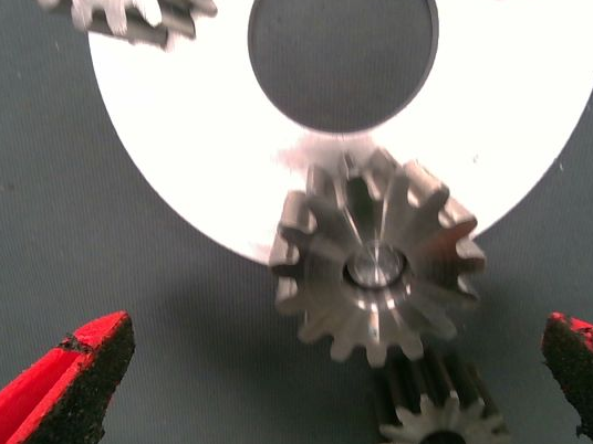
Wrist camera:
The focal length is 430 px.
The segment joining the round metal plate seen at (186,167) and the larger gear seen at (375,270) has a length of 2.5 in.
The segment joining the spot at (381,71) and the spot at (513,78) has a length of 1.4 in.
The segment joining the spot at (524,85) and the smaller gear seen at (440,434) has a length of 4.4 in.
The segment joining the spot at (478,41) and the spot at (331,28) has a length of 1.6 in.
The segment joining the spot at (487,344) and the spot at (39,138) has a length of 6.5 in.
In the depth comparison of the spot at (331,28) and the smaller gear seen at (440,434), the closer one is the spot at (331,28).
